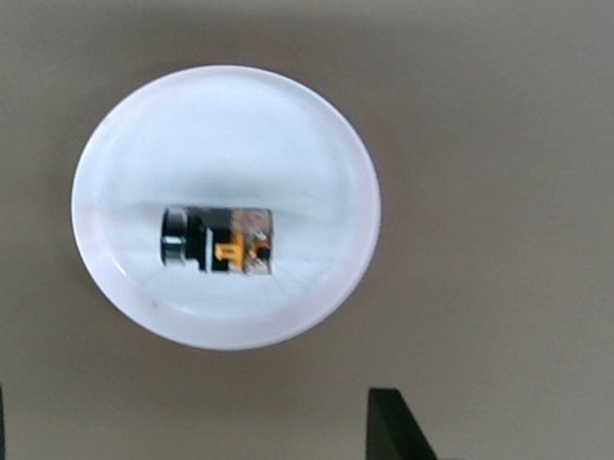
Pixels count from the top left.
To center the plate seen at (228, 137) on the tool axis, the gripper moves 11 millimeters right and 59 millimeters up.
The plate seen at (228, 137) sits 373 millimeters from the camera.
